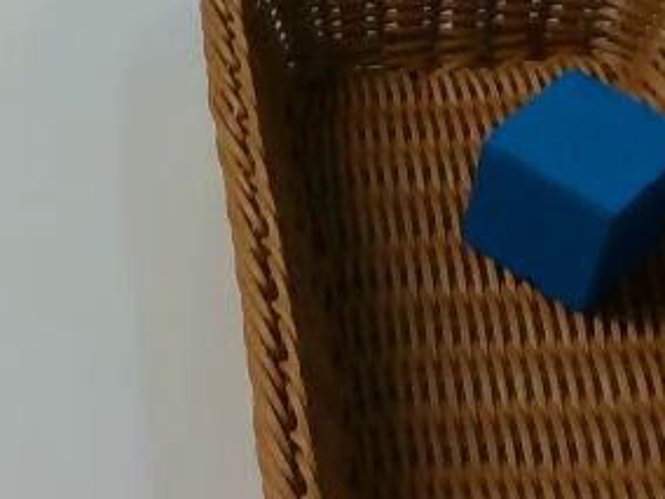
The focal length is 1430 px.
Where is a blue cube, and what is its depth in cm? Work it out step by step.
Location: (579, 188)
Edges: (528, 279), (621, 92)
Apparent span = √((621 - 528)² + (279 - 92)²) = 209 px
Physical span ≈ 6.9 cm
Depth = focal length × physical span / apparent span = 1430 × 6.9 / 209 = 47.2 cm
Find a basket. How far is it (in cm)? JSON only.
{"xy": [244, 230], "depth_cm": 44.9}
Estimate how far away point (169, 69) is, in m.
0.60
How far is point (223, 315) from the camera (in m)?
0.51
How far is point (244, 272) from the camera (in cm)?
43.9
